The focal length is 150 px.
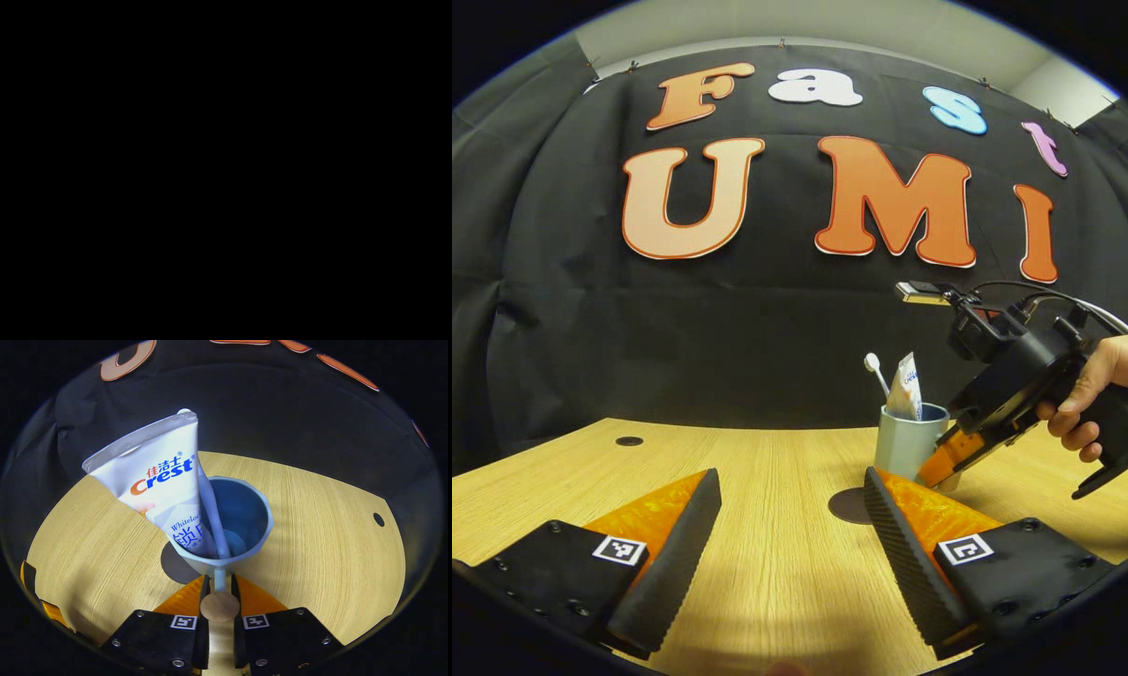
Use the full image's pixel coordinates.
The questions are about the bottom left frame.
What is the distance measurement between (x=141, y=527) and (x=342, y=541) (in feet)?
1.03

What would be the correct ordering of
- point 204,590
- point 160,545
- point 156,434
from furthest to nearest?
point 160,545, point 204,590, point 156,434

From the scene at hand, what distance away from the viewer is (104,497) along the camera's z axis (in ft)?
0.76

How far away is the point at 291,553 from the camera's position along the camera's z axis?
173 millimetres

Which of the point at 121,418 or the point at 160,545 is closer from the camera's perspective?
the point at 160,545

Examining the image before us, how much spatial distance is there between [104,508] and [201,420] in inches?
11.50

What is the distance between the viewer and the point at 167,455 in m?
0.05

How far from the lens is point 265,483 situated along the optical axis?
0.27 metres

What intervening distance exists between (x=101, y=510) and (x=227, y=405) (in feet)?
1.11

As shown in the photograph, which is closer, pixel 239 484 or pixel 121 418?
pixel 239 484

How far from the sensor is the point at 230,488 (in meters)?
0.12

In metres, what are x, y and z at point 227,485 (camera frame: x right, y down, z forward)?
(0.003, -0.021, 0.123)

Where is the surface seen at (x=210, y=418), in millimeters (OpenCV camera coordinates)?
(-26, -225, 276)

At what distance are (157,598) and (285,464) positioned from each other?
39.3 cm

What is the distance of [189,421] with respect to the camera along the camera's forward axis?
4.6 centimetres

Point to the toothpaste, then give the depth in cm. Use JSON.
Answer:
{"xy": [160, 479], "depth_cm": 5.6}

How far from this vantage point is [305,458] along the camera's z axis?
0.31 meters

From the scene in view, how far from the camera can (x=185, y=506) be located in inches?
2.81
